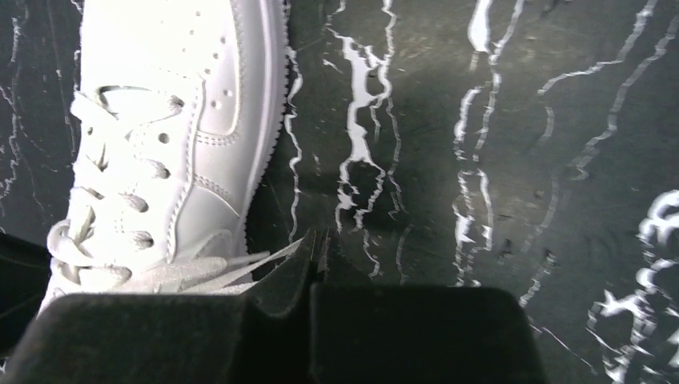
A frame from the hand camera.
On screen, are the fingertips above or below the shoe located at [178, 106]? Below.
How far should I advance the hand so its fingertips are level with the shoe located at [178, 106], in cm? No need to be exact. Approx. 3 cm.
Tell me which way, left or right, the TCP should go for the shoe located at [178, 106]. Left.
